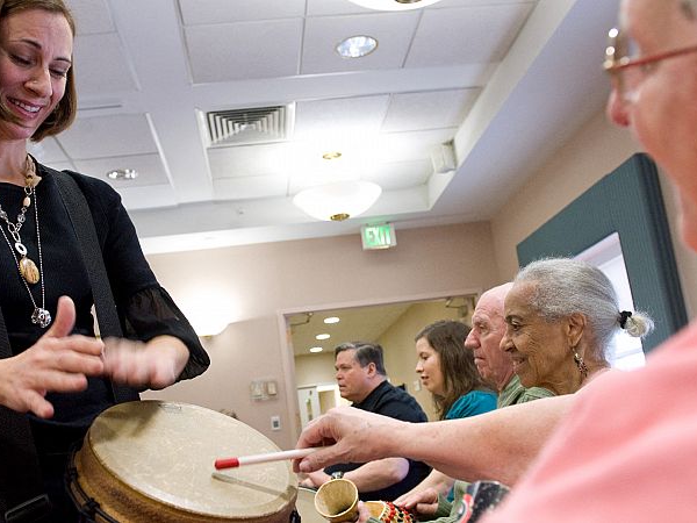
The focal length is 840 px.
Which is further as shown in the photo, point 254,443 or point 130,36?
point 130,36

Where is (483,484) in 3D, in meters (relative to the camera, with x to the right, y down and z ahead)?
(0.10, 0.17, 0.64)

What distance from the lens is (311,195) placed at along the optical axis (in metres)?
5.90

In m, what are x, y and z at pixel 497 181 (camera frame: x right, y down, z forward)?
(1.11, -0.59, 6.25)

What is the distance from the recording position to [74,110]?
4.92 ft

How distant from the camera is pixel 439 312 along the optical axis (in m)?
10.2

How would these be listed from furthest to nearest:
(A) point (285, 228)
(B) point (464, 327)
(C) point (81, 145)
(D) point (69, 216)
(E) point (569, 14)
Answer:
1. (A) point (285, 228)
2. (C) point (81, 145)
3. (B) point (464, 327)
4. (E) point (569, 14)
5. (D) point (69, 216)

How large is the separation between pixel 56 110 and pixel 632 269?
3823 millimetres

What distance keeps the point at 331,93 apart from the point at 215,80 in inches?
27.1

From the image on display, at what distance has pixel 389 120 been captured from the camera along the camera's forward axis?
17.7ft

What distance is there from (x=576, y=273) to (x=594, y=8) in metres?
1.79

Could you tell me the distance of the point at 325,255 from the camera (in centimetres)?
740

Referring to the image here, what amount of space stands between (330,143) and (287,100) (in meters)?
0.82

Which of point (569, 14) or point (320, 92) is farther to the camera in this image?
point (320, 92)

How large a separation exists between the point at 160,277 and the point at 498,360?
4875 mm

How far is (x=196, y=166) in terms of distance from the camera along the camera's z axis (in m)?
5.86

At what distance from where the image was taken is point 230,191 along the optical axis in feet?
21.6

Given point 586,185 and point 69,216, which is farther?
point 586,185

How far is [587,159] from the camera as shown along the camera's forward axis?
5.23m

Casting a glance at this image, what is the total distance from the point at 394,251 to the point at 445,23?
3402mm

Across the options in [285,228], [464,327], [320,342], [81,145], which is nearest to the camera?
[464,327]

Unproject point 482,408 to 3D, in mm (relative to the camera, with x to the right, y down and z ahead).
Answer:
(568, 622, 3554)

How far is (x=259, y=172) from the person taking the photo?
6.21m
